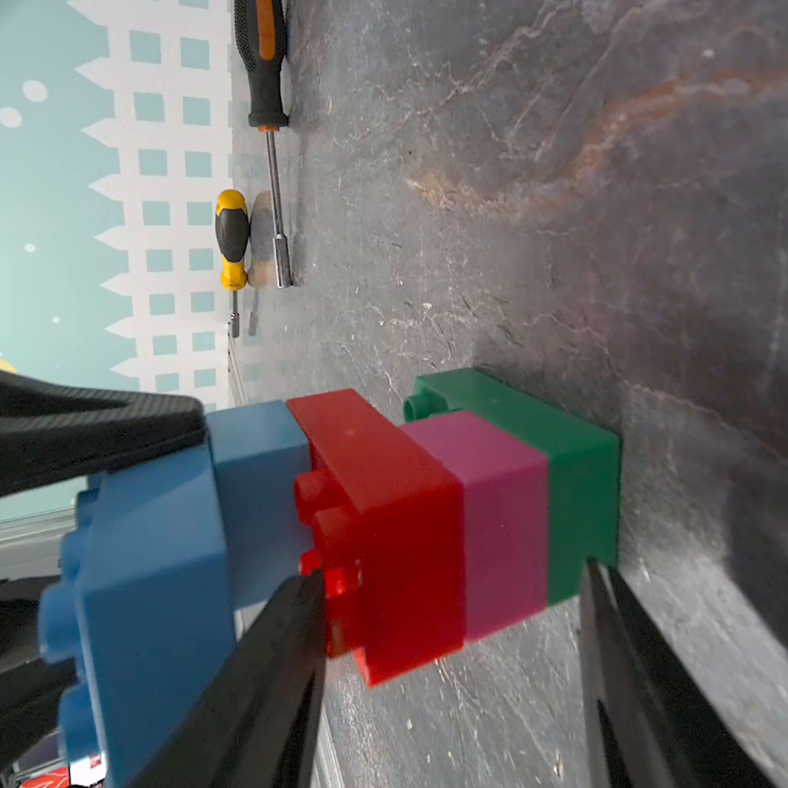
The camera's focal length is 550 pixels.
The gap from the gripper tips to the orange-and-black driver at 262,42 is around 346 mm.
